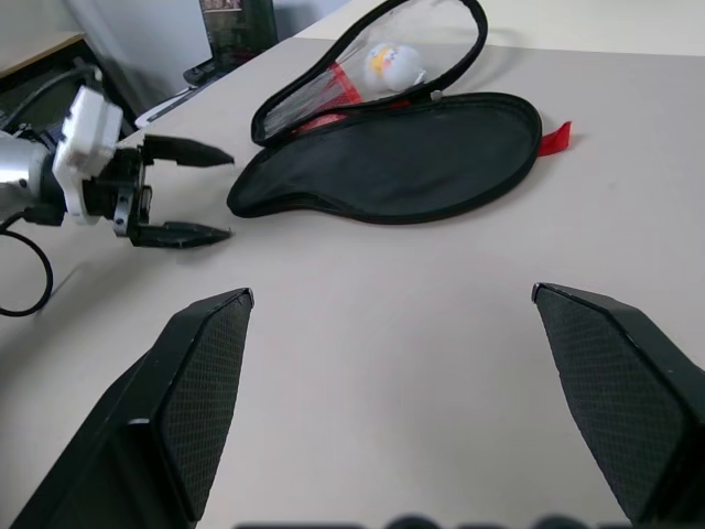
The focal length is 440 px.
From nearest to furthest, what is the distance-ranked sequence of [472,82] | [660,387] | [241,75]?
[660,387]
[472,82]
[241,75]

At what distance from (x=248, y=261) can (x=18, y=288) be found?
23.5 centimetres

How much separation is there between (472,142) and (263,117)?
27.0 centimetres

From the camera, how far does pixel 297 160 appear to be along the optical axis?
42.1cm

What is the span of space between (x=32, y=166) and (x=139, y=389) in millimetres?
331

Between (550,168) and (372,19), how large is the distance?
33.4 cm

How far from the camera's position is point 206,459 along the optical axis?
73 mm

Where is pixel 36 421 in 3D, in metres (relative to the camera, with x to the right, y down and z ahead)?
(-0.204, 0.103, 0.281)

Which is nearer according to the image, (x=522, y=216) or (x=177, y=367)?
(x=177, y=367)

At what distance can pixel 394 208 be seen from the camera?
320 mm

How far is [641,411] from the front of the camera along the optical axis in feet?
0.218

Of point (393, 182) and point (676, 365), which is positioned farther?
point (393, 182)

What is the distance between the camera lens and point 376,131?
1.357ft

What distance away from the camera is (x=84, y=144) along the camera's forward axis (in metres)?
0.282

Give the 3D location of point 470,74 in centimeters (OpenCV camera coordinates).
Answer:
(12.9, -19.8, 44.6)

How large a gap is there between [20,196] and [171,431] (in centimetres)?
34.1

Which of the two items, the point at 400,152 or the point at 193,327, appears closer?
the point at 193,327

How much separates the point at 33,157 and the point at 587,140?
1.349 ft

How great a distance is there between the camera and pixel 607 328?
7.5cm

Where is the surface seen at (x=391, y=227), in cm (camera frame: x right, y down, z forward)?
(3.3, -2.7, 31.5)

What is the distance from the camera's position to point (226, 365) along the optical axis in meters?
0.085

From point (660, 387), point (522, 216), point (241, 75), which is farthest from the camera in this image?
point (241, 75)

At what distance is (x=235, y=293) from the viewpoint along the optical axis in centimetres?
9.6
